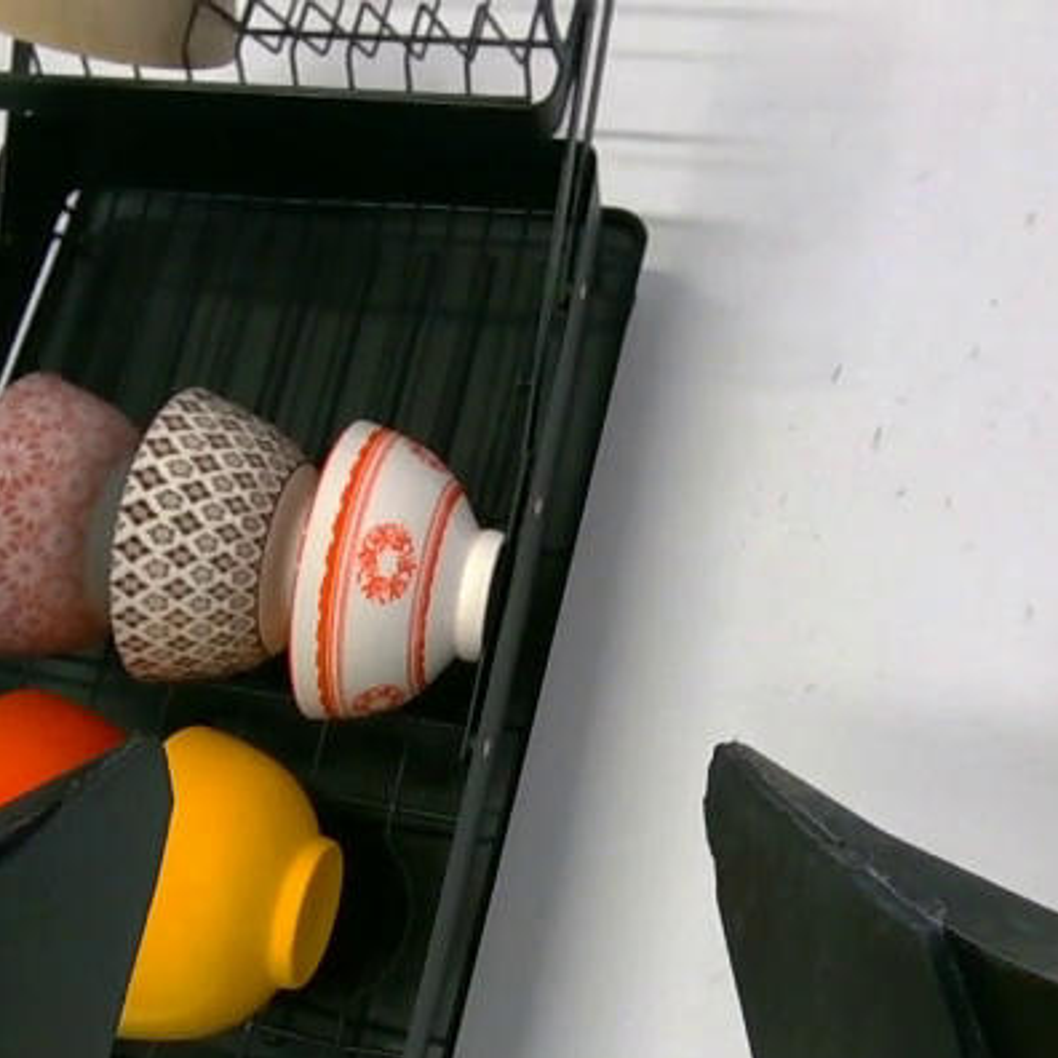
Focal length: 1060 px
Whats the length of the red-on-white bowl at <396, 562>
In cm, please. Roughly 9.7 cm
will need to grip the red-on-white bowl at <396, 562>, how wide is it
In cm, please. Roughly 6.7 cm
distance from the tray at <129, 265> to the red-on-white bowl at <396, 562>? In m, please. Roughly 0.294 m
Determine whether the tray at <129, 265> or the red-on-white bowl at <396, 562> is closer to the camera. The red-on-white bowl
